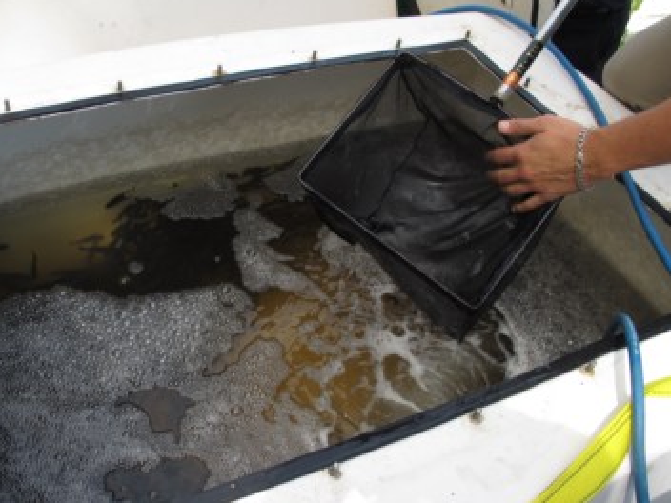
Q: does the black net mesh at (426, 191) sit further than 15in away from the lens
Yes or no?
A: yes
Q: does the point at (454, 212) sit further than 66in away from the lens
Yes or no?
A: no
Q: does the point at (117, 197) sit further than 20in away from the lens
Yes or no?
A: yes
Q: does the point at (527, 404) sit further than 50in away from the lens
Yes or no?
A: no
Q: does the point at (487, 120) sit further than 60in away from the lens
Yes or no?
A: no
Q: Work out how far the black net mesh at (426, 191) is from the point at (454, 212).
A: approx. 4.1cm
